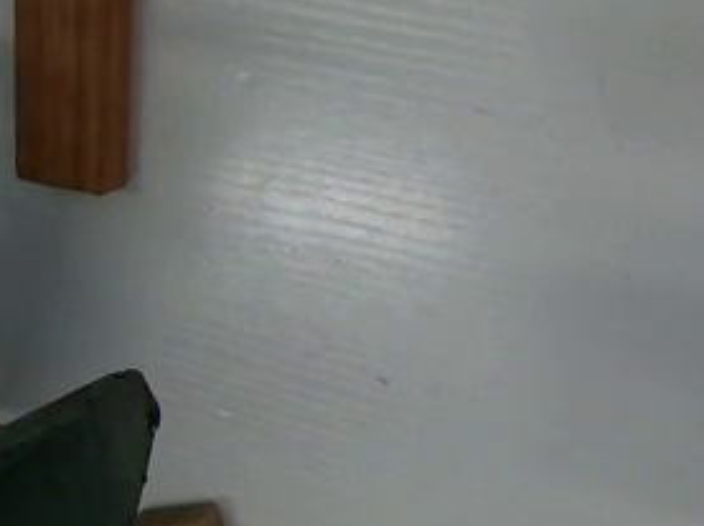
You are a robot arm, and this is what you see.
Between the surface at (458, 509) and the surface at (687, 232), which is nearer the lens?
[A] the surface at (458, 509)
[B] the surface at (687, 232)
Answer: B
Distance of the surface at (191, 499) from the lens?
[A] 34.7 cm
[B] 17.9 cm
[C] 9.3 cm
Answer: A
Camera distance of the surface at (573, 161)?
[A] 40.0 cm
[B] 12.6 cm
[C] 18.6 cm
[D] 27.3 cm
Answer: D
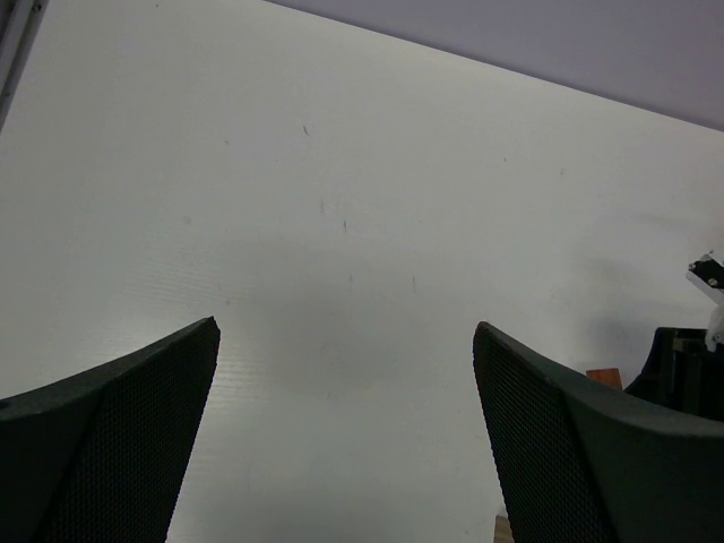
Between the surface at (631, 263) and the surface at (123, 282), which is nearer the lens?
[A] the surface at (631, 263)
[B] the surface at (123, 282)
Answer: B
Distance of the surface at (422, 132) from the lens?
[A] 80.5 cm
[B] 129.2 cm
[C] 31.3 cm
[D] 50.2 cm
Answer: D
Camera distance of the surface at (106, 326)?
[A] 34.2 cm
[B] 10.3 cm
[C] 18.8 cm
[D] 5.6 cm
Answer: A
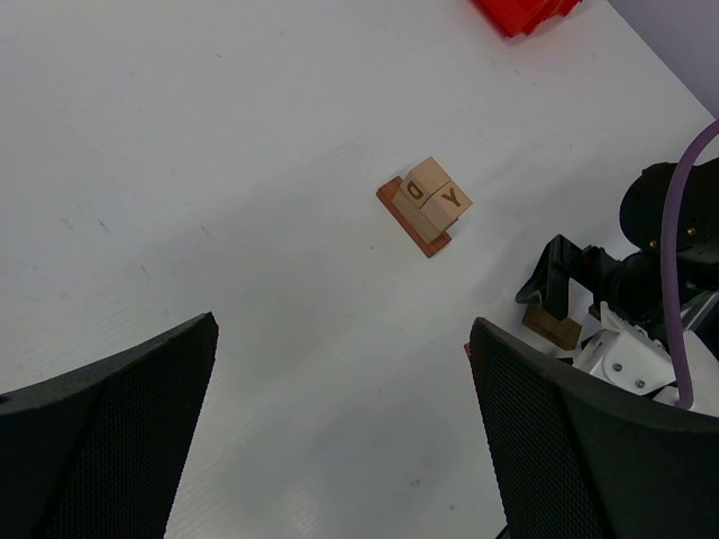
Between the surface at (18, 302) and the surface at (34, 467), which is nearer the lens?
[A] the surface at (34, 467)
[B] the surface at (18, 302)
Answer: A
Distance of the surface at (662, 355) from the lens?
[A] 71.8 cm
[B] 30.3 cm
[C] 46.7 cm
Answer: B
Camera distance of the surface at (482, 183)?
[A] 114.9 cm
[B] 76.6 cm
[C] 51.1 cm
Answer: C
